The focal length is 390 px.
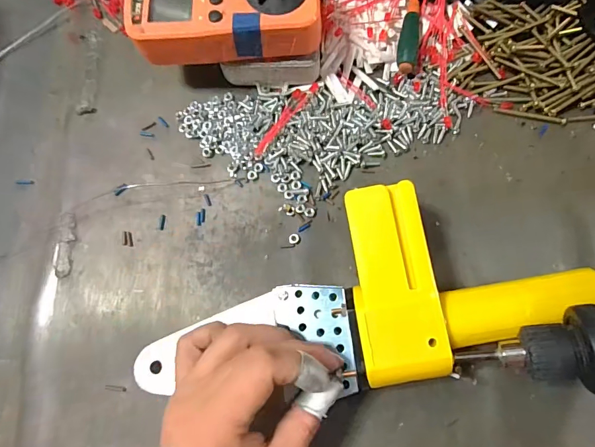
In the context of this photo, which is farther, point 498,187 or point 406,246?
point 498,187

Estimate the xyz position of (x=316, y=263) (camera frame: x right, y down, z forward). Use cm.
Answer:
(1.4, 2.7, 27.3)

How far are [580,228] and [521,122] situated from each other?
9.3 cm

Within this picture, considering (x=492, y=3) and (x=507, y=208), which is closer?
(x=507, y=208)

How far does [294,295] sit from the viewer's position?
24.5cm

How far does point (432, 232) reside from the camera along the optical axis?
27.1cm

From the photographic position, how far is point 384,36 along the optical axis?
30.2 cm

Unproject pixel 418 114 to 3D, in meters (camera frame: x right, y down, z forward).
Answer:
(0.096, -0.086, 0.292)

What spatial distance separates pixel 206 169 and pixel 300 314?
0.131m

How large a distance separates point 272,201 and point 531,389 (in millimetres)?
216

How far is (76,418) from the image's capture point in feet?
0.845

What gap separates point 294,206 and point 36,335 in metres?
0.185

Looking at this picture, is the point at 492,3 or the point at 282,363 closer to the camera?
the point at 282,363

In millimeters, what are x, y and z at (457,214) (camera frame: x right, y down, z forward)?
(119, -7, 277)

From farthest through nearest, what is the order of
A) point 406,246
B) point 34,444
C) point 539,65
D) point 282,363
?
point 539,65 > point 34,444 > point 406,246 > point 282,363

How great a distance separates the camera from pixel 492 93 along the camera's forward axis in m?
0.296

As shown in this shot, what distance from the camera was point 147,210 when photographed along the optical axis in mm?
290

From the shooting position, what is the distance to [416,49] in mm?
292

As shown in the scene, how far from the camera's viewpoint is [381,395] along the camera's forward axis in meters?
0.251

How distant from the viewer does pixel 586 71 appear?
28.2cm

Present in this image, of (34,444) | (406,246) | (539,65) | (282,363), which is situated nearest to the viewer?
(282,363)

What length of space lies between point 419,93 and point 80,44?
279 millimetres
